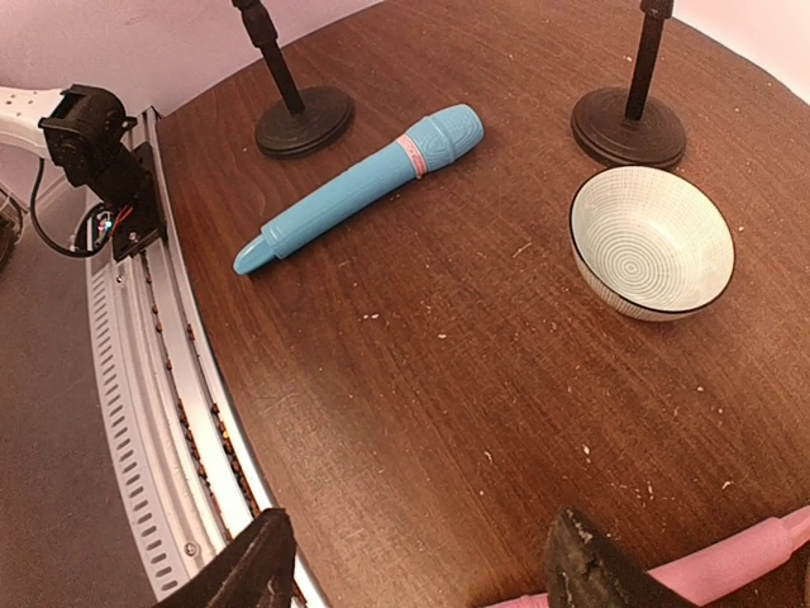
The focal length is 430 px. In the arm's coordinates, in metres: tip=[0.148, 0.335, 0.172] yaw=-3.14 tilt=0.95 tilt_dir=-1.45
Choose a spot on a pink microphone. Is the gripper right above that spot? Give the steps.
Pink microphone: pixel (713, 573)
Going straight down, the gripper lands at: (465, 526)
Gap right in the image ≈ 0.140 m
Gap up in the image ≈ -0.049 m
Image right, in the arm's axes = (cos(yaw), sin(yaw)) = (cos(-3.14), sin(-3.14)) = (-1.000, -0.002)
Image up, in the arm's axes = (-sin(yaw), cos(yaw)) = (0.002, -1.000)
Move = gap right × image right + gap up × image up = 0.140 × (-1.000, -0.002) + (-0.049) × (0.002, -1.000) = (-0.140, 0.049) m
Goal = tip + move = (0.148, 0.335) + (-0.140, 0.049) = (0.008, 0.384) m
Distance to move = √((-0.140)² + 0.049²) = 0.148 m
Lined up (within 0.02 m)? 0.148 ≥ 0.02, so no
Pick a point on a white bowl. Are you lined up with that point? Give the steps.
White bowl: pixel (653, 246)
Going straight down, the gripper lands at: (465, 526)
Gap right in the image ≈ 0.150 m
Gap up in the image ≈ 0.170 m
Image right, in the arm's axes = (cos(yaw), sin(yaw)) = (cos(-3.14), sin(-3.14)) = (-1.000, -0.002)
Image up, in the arm's axes = (-sin(yaw), cos(yaw)) = (0.002, -1.000)
Move = gap right × image right + gap up × image up = 0.150 × (-1.000, -0.002) + 0.170 × (0.002, -1.000) = (-0.150, -0.170) m
Goal = tip + move = (0.148, 0.335) + (-0.150, -0.170) = (-0.002, 0.165) m
Distance to move = √((-0.150)² + (-0.170)²) = 0.227 m
Lined up (within 0.02 m)? 0.227 ≥ 0.02, so no
